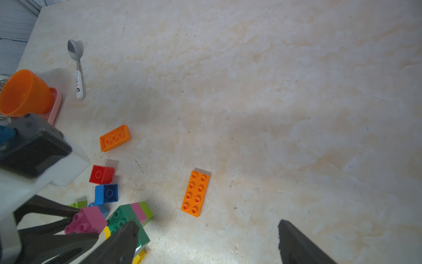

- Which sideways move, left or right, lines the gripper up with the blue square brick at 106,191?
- left
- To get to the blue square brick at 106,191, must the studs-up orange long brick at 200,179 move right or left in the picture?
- left
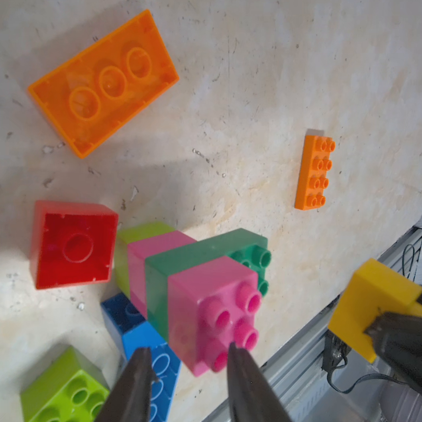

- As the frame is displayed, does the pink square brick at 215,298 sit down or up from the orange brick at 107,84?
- down
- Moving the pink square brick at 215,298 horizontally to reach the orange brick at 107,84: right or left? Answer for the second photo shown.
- left
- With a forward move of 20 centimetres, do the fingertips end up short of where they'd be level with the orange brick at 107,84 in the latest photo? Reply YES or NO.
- NO
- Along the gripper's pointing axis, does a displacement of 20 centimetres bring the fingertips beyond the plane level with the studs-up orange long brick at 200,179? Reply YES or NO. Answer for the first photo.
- YES
